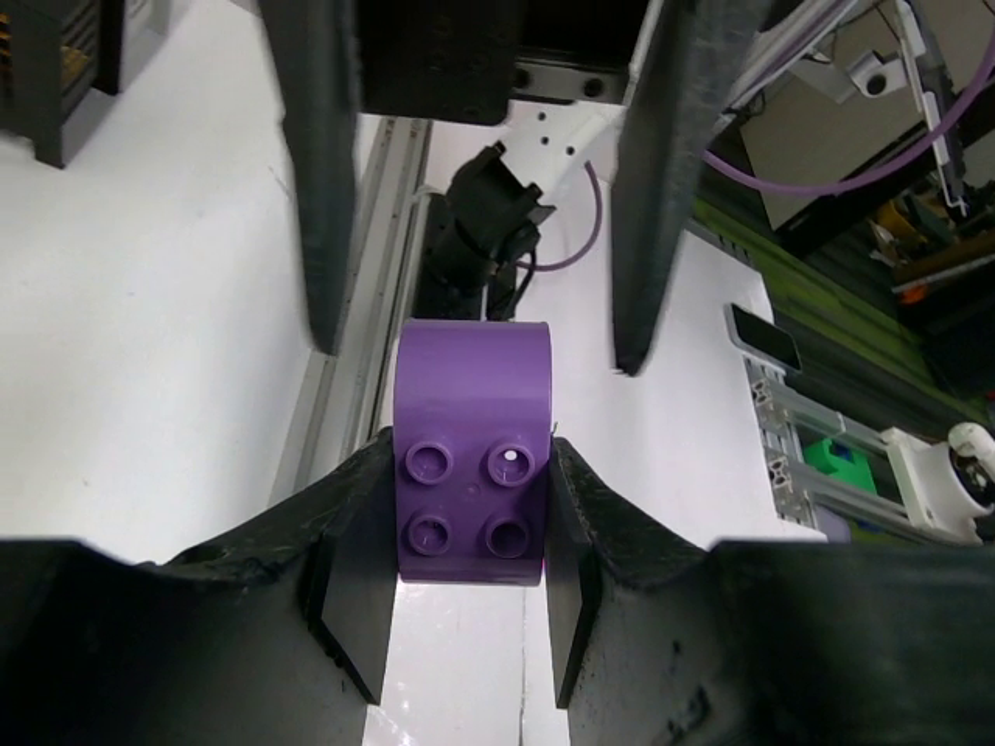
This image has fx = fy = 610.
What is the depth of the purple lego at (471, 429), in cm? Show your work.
True size ≈ 5.7 cm
Endpoints: (467, 582), (475, 322)
Apparent size = √((475 − 467)² + (582 − 322)²) = 260 px
Depth = focal length × true size ÷ apparent size = 610 × 5.7 ÷ 260 = 13.4 cm
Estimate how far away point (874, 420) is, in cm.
292.6
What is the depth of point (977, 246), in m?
3.733
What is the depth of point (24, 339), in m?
0.393
